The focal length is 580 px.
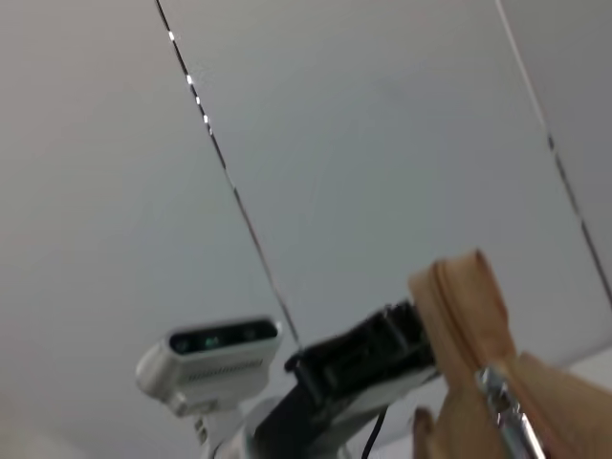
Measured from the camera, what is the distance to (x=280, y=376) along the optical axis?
29.39 inches

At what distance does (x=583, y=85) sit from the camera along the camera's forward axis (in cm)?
71.7

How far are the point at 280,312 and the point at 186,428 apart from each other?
187 millimetres

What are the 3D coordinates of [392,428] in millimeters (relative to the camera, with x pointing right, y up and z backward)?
(105, -260, -763)

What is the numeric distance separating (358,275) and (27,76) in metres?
0.47

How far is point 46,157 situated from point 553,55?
2.073 ft

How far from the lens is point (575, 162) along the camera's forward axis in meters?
0.77

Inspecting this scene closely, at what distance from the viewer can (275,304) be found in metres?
0.74

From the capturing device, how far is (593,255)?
79.1cm

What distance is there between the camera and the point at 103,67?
693 millimetres

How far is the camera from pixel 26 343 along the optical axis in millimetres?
702

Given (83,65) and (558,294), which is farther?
(558,294)

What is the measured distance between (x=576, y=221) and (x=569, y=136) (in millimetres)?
115

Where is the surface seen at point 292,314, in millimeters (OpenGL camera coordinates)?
(-26, -107, -743)

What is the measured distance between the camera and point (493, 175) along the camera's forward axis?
76.6cm

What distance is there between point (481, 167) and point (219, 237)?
0.35 metres

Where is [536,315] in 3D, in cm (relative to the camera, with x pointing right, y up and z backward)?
(30.3, -11.4, -78.7)

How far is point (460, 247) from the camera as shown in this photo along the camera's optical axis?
767mm

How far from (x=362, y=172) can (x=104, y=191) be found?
1.047 feet
